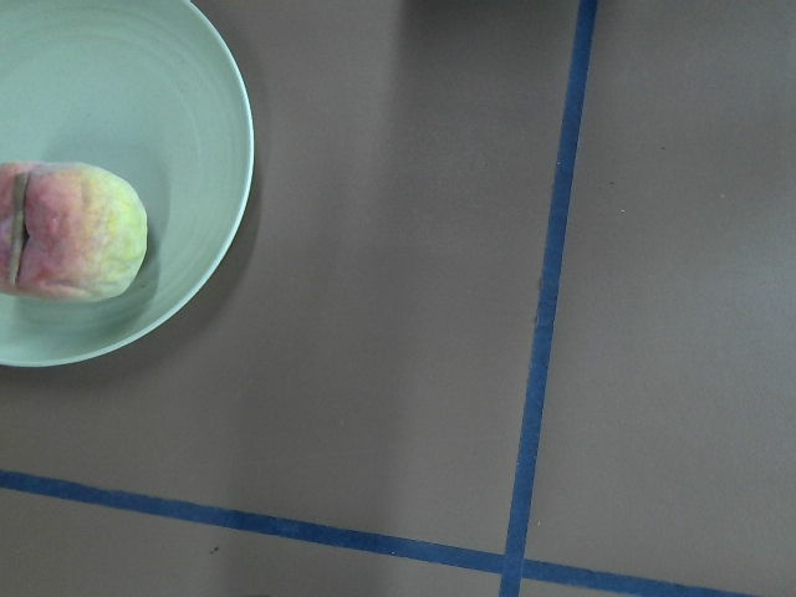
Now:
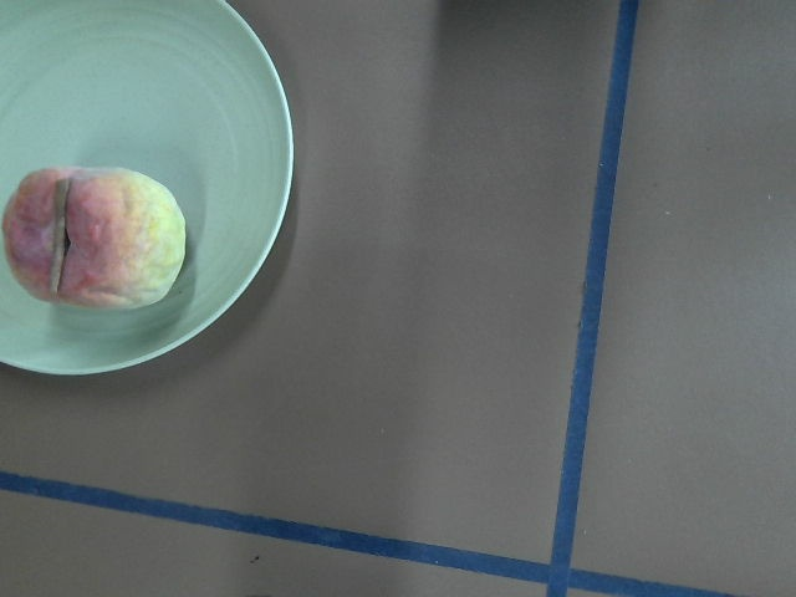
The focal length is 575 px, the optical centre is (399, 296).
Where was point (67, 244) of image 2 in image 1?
[26, 237]
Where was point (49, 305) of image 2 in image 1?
[12, 298]
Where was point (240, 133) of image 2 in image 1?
[204, 130]
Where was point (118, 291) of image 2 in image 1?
[76, 284]
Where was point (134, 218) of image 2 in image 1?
[93, 212]
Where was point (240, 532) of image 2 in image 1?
[201, 524]
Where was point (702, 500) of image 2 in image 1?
[654, 492]
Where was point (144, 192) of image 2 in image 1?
[104, 186]
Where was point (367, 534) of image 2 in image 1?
[326, 525]
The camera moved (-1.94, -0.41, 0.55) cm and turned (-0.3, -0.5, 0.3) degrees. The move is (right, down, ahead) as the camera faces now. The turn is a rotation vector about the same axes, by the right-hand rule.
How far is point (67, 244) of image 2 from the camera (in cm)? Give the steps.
Match in image 1: (26, 237)
Lens distortion: small
With the camera's turn undone = (26, 237) rotated by (0.3, 0.5, -0.3) degrees = (33, 236)
Disparity in x = 33 − 67 = -34 px
Pixels from centre = 33 − 399 = -366 px
Depth = (focal length × move right − pixels from centre × move ahead) / disparity = (575 × (-1.94) − (-366) × 0.55) / (-34) = (-1115.5 − (-201.3)) / (-34) = -914.2 / (-34) = 26.9 cm
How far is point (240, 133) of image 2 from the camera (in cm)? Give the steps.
Match in image 1: (204, 130)
Lens distortion: small
With the camera's turn undone = (204, 130) rotated by (0.3, 0.5, -0.3) degrees = (208, 128)
Disparity in x = 208 − 240 = -32 px
Pixels from centre = 208 − 399 = -191 px
Depth = (focal length × move right − pixels from centre × move ahead) / disparity = (575 × (-1.94) − (-191) × 0.55) / (-32) = (-1115.5 − (-105.05)) / (-32) = -1010.45 / (-32) = 31.6 cm
